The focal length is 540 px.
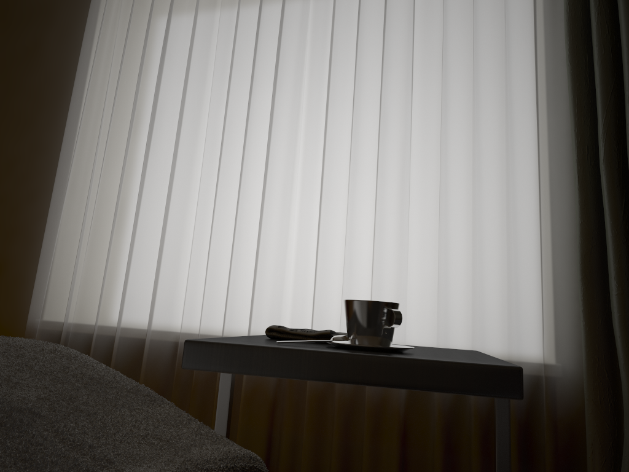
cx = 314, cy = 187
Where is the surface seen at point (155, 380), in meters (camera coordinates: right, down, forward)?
(-0.60, 0.73, 2.03)

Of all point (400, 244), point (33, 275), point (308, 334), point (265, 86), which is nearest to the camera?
point (308, 334)

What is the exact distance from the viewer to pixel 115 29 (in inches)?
102

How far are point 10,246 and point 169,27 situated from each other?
1.27m

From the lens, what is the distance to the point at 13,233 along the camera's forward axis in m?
2.57

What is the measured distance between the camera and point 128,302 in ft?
7.07

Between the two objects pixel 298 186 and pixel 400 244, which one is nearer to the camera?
pixel 400 244

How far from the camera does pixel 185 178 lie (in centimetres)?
222

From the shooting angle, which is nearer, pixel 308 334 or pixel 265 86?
pixel 308 334

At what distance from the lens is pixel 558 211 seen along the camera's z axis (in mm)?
1748

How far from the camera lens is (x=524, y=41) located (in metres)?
1.95

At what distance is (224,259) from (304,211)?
370 millimetres

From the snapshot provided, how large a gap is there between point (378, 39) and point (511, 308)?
112cm

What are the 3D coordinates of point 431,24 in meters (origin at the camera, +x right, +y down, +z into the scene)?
(0.45, -0.62, 2.07)

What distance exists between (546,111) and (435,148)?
1.27 feet

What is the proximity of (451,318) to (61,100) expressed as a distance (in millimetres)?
2110

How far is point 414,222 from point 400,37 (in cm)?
73

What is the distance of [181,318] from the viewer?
212 cm

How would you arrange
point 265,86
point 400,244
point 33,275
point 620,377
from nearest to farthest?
point 620,377 → point 400,244 → point 265,86 → point 33,275

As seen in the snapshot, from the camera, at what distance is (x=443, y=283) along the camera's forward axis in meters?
1.78

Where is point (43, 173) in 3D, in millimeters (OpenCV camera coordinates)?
(-1302, -65, 2604)

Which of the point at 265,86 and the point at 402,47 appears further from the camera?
the point at 265,86

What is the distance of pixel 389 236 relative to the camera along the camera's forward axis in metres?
1.90
